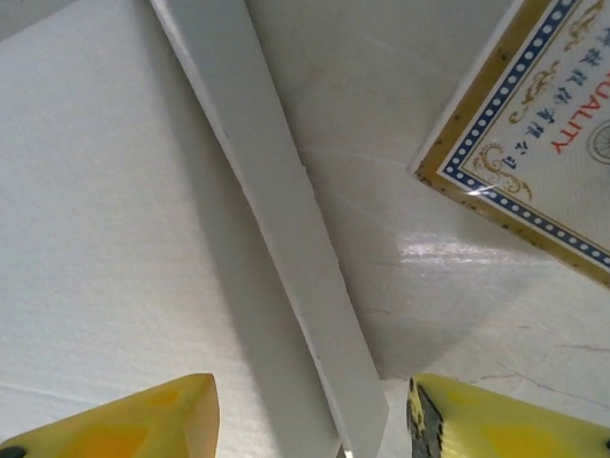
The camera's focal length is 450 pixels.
Compare the depth of the printed packet at [586, 122] and the point at [350, 298]; which is closer to the camera? Tell me briefly. -> Closer: the printed packet at [586, 122]
Compare the depth of the point at [112, 412] and the point at [311, 417]; which is closer to the camera? Tell me briefly. -> Closer: the point at [112, 412]
Compare the depth of the point at [445, 429] and the point at [395, 295]; which is closer to the camera? Tell me briefly. -> Closer: the point at [445, 429]
Where along the depth axis is the point at [466, 113], counting from the camera (cm)? Tell me briefly. -> 8 centimeters or so.
I'd like the distance from the camera to the point at [433, 170]. Measure in cm. Tell me briefly. -> Roughly 8 centimeters from the viewpoint.
Determine the distance from the point at [445, 429] to the printed packet at [586, 122]. Measure in cm. Tell me briefly. -> It comes to 5 centimeters.
